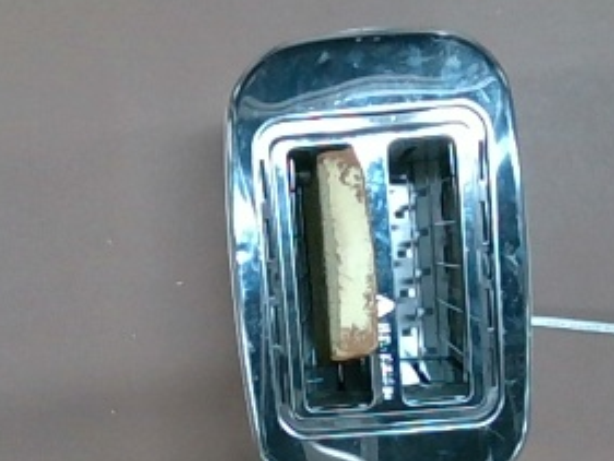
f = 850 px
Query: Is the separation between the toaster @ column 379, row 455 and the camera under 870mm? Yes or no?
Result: yes
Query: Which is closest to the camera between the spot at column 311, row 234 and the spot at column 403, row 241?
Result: the spot at column 311, row 234
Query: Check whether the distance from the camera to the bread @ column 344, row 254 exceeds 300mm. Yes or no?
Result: yes
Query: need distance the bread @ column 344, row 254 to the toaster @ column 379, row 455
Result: approx. 115mm
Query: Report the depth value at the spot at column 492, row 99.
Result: approx. 442mm
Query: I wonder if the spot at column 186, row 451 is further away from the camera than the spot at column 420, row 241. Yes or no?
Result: yes
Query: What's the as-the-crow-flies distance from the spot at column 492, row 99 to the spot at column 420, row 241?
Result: approx. 119mm
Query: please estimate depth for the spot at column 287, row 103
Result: approx. 441mm
